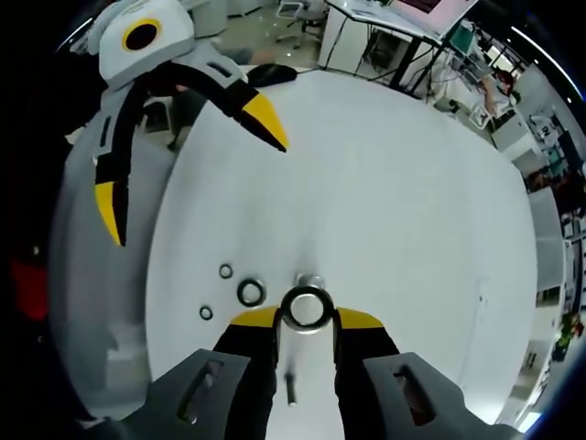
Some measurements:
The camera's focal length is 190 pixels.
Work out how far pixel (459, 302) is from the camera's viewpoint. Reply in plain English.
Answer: That's 236 mm.
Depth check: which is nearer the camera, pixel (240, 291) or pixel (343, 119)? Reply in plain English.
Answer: Pixel (240, 291) is nearer the lens.
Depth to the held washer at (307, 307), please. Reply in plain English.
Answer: Estimated at 219 mm.
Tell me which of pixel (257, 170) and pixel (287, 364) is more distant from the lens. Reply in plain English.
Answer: Pixel (257, 170), it's more distant.
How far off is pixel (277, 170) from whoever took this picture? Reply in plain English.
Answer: That's 264 mm.
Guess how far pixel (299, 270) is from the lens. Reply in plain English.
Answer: Around 231 mm.
